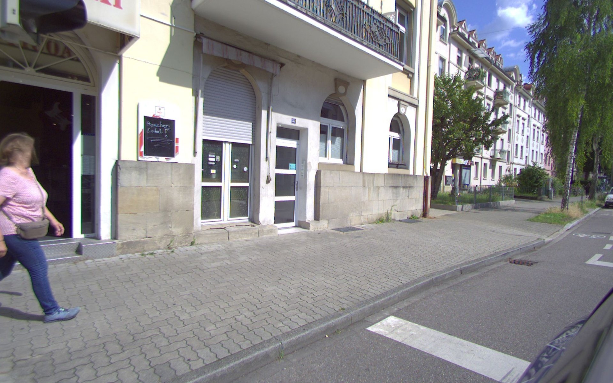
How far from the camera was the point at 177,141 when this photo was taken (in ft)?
18.4

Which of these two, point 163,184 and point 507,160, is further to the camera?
point 507,160

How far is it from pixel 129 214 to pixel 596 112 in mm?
20259

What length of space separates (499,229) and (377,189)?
13.6 ft

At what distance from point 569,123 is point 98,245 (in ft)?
67.1

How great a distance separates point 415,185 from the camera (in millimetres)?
11530

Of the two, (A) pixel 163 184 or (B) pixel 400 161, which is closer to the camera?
(A) pixel 163 184

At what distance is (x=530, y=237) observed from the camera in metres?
8.96

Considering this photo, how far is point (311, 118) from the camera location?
7947mm

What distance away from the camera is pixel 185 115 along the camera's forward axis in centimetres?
571

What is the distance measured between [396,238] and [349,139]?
3.25 m

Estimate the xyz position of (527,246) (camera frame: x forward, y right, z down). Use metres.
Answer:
(7.55, 5.36, 1.35)

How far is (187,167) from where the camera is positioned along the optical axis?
5696 mm

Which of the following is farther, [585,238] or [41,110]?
[41,110]

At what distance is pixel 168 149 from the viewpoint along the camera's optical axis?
5507 mm

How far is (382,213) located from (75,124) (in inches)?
322

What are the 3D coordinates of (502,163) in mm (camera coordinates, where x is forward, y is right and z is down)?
(38282, 24123, -2791)

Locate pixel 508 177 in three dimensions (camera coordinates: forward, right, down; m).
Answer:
(38.18, 24.80, -1.20)

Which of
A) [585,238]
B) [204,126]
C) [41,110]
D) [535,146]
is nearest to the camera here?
[204,126]

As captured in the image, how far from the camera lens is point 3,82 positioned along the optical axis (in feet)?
14.9

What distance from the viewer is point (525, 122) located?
1759 inches

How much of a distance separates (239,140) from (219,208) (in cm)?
145

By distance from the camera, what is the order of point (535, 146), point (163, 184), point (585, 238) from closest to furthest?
1. point (163, 184)
2. point (585, 238)
3. point (535, 146)
